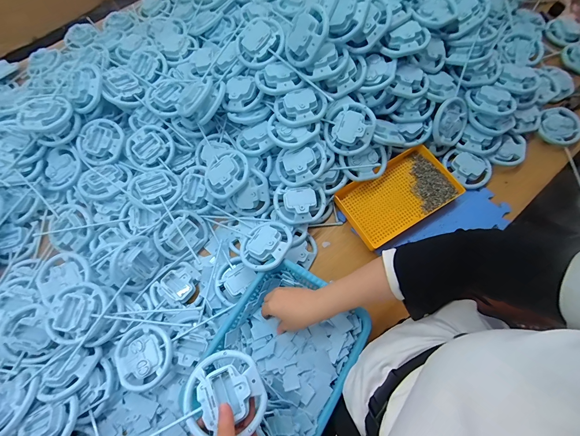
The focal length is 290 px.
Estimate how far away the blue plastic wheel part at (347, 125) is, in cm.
59.5
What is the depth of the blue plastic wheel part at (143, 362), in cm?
50.7
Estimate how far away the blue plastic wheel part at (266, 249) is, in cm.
55.0
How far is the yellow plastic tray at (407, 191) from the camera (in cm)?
64.8
